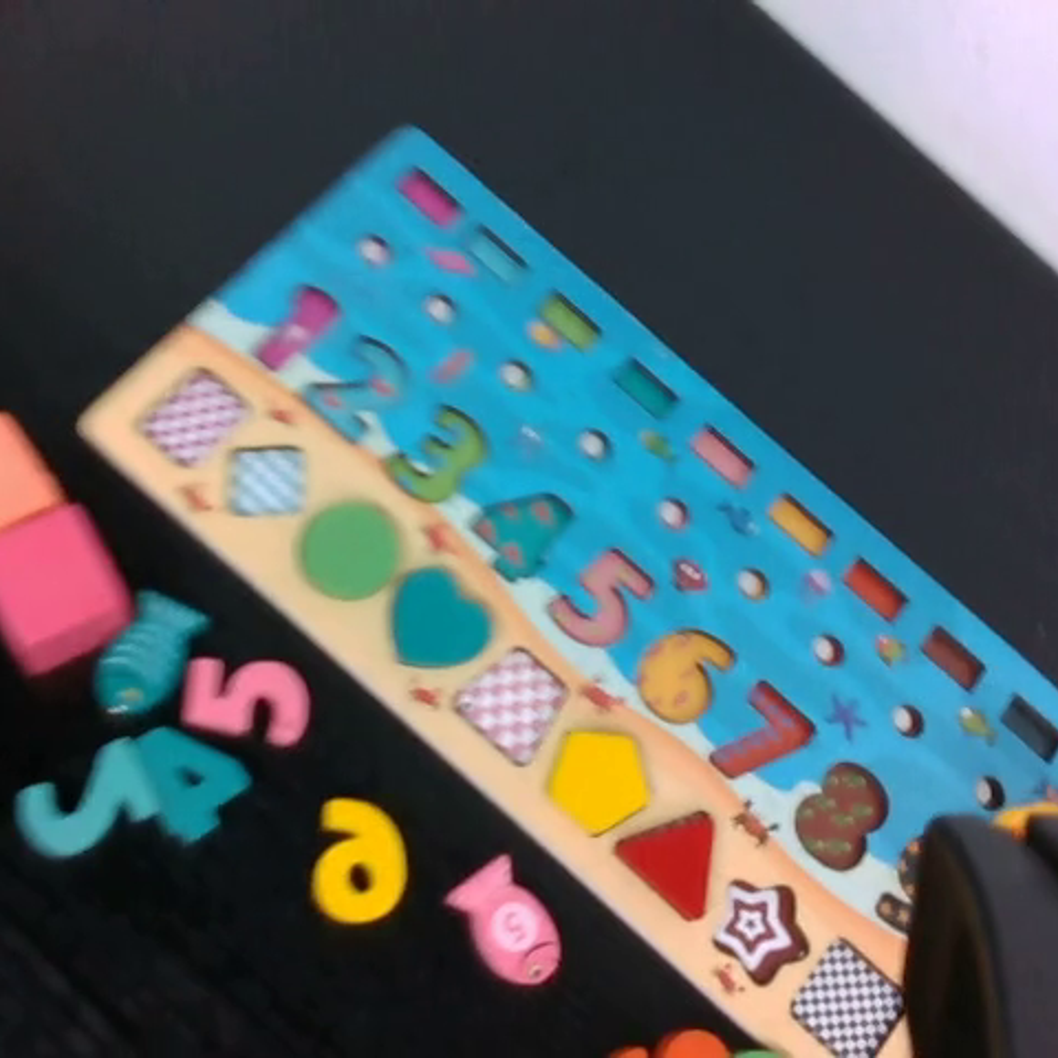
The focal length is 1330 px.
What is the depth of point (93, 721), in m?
0.433
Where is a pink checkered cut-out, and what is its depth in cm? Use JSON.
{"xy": [510, 704], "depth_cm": 46.8}
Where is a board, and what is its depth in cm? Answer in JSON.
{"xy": [686, 666], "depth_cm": 49.0}
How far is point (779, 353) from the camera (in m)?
0.543
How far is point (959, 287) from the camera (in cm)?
57.5
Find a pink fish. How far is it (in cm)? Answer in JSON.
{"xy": [514, 931], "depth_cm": 44.5}
